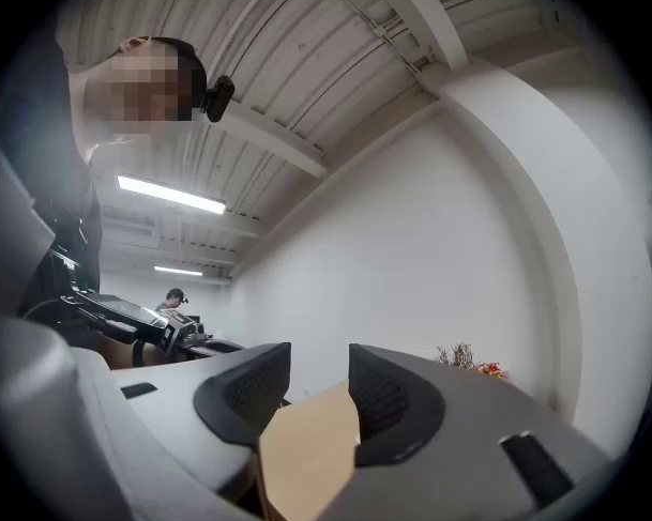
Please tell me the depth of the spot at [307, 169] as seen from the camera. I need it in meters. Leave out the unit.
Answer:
1.71
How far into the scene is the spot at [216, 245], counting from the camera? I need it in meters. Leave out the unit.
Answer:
3.72
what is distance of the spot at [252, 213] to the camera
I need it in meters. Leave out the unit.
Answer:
2.70
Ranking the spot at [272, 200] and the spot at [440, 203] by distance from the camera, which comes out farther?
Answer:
spot at [272, 200]
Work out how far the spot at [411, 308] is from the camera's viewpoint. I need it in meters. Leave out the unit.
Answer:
1.01
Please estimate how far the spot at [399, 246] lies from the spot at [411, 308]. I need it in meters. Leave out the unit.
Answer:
0.45
